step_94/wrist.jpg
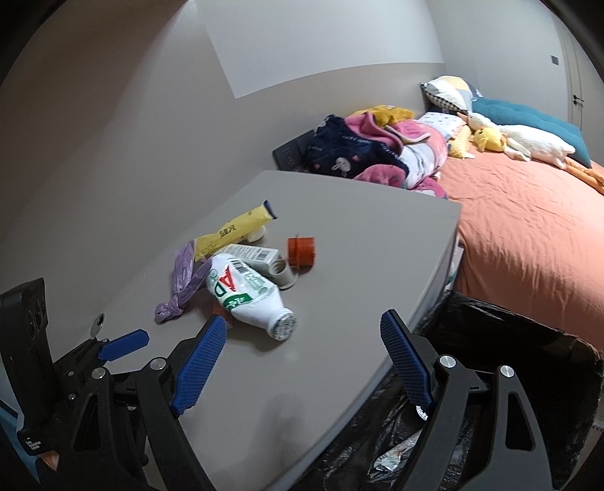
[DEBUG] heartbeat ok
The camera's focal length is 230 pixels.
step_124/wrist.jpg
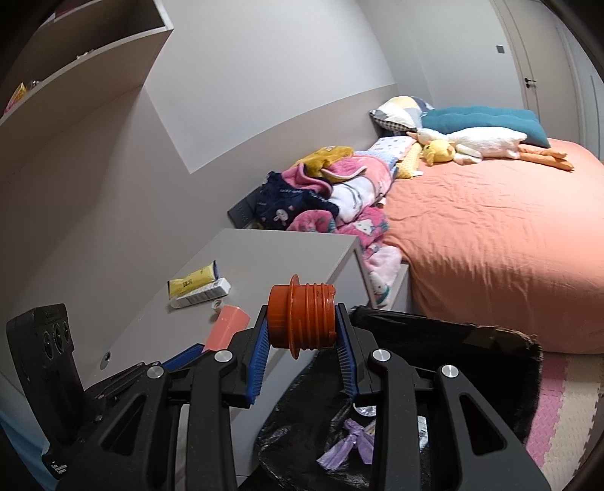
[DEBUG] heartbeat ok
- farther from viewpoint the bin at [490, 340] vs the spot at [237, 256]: spot at [237, 256]
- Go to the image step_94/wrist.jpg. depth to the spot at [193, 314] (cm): 29
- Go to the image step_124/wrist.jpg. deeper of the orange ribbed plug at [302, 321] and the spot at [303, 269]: spot at [303, 269]
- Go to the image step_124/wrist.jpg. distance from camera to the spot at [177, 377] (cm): 7
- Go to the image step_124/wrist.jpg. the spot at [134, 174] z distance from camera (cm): 49
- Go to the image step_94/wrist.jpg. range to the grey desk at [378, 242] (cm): 29
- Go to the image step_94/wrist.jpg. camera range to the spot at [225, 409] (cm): 19
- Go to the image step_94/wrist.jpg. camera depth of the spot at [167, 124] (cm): 37
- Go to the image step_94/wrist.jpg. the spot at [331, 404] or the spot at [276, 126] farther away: spot at [276, 126]
